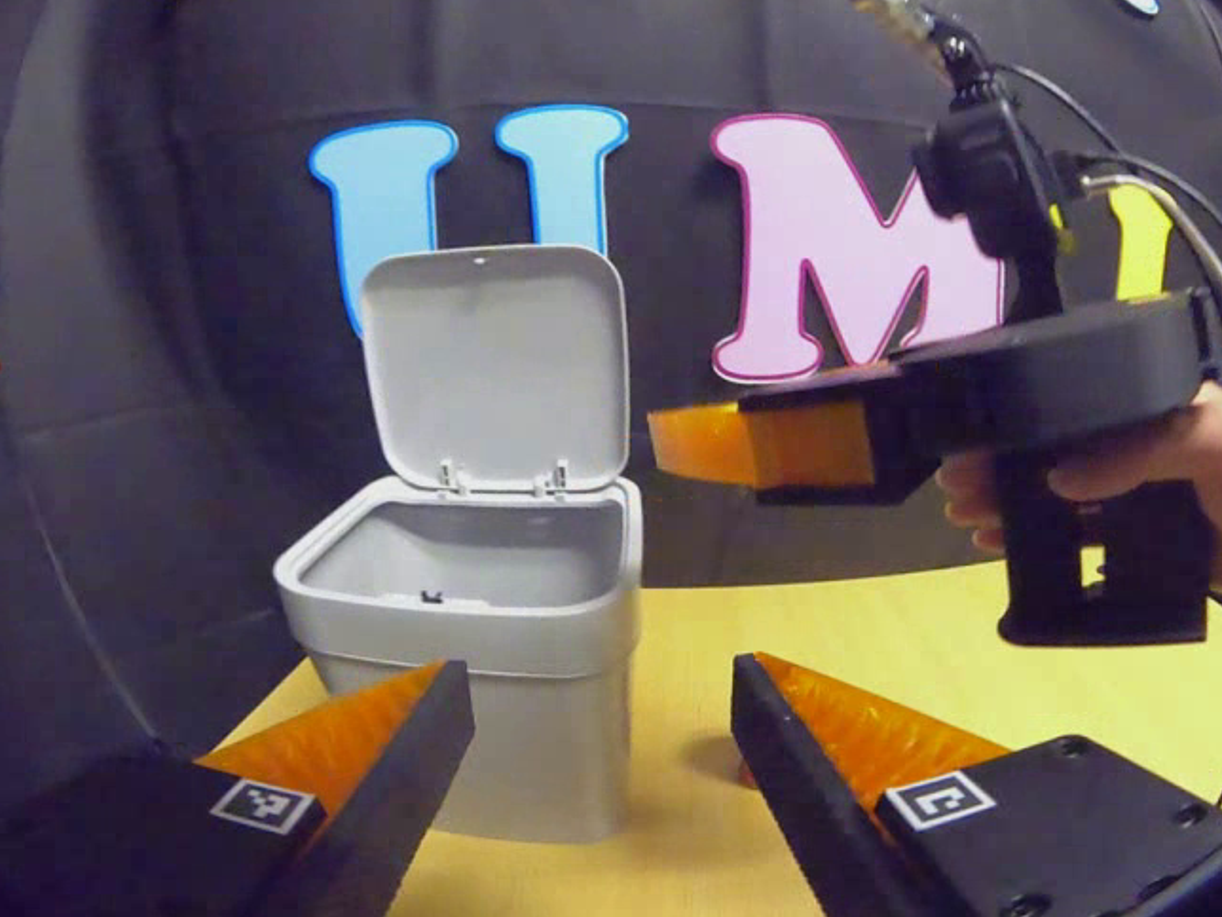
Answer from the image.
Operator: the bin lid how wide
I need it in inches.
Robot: 7.7 inches
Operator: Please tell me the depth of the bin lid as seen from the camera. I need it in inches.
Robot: 16.6 inches
